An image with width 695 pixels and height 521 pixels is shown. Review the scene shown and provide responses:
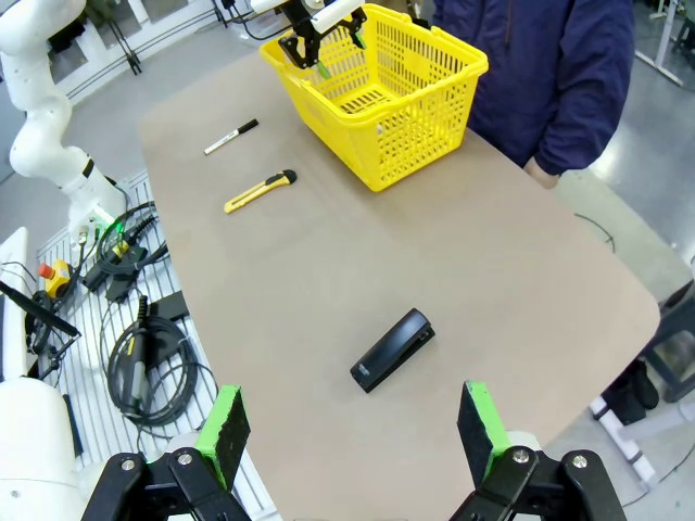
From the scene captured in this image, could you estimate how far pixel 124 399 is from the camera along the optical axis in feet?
2.099

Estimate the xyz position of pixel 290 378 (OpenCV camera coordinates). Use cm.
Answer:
(-7.7, 14.6, 51.3)

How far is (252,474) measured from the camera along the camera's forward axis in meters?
0.591

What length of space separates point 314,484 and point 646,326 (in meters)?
0.503

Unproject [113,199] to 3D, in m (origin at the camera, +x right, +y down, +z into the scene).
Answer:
(-0.643, -0.193, 0.937)

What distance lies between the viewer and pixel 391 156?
574mm

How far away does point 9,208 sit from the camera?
2690 mm

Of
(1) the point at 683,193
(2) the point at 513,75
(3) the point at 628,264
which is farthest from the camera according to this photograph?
(1) the point at 683,193

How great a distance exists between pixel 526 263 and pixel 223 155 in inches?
24.69

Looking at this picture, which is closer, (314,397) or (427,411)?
(427,411)

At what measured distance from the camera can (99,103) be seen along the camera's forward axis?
10.298 ft

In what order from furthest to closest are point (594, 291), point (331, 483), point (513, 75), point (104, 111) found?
point (104, 111) → point (513, 75) → point (594, 291) → point (331, 483)

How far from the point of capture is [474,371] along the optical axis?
1.549 feet

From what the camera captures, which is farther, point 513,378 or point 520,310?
point 520,310

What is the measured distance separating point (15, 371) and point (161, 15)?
3.940 metres

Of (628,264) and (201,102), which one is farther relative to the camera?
(628,264)

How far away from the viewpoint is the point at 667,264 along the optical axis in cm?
138.7

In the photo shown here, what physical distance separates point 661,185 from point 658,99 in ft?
3.014

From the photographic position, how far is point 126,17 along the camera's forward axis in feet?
9.664

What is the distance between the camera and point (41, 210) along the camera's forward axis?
248.9 centimetres

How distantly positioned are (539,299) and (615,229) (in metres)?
1.420

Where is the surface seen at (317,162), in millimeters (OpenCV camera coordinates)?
(-57, -200, 716)

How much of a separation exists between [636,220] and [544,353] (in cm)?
158.1
